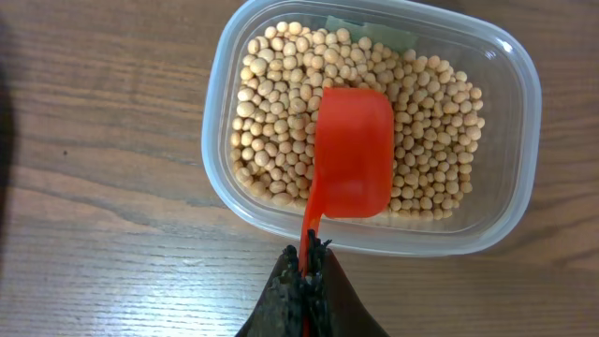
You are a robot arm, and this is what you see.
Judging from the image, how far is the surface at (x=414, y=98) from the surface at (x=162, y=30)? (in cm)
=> 17.1
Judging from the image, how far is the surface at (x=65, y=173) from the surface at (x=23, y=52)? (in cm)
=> 8.3
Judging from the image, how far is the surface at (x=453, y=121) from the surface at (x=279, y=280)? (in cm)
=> 14.2
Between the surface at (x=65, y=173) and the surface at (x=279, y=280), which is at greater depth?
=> surface at (x=65, y=173)
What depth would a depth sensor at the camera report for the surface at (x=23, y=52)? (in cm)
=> 19.7
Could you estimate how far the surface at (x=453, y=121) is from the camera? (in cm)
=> 17.1
